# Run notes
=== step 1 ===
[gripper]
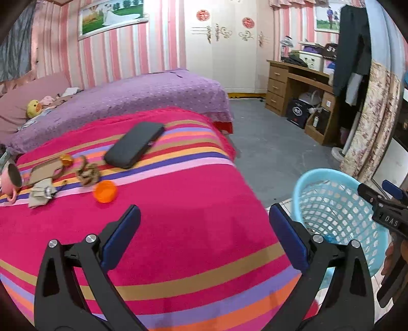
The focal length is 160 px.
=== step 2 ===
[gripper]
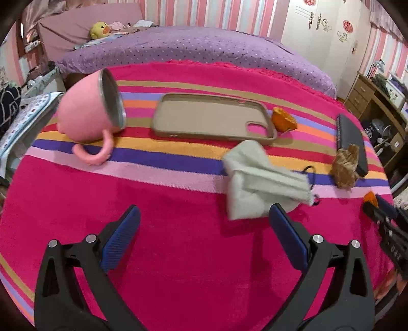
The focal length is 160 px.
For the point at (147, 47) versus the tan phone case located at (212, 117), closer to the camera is the tan phone case located at (212, 117).
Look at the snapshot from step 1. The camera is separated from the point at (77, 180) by 23 cm.
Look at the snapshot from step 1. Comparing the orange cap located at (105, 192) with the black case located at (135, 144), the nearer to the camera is the orange cap.
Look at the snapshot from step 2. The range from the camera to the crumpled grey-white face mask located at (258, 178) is 12 cm.
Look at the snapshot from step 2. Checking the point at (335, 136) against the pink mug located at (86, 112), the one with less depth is the pink mug located at (86, 112).
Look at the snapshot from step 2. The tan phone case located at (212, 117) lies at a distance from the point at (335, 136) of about 23 cm.
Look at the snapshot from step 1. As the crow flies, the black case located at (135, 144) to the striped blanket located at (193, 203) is 18 cm.
